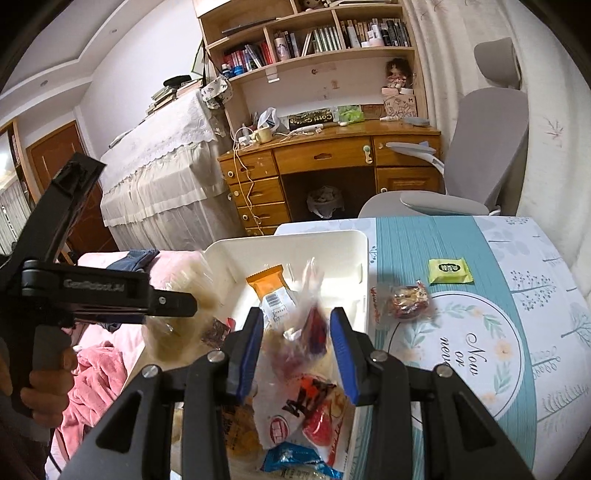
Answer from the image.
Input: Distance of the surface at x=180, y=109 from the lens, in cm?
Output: The surface at x=180, y=109 sits about 108.9 cm away.
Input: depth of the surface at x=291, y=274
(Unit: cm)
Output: Around 36.2 cm.
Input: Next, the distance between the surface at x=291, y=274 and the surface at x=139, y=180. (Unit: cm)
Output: Approximately 160.8 cm.
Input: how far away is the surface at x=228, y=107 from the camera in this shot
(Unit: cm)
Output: About 117.8 cm.
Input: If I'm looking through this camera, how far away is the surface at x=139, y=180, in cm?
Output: 131.3 cm or so.
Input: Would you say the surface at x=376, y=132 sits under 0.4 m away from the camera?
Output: no
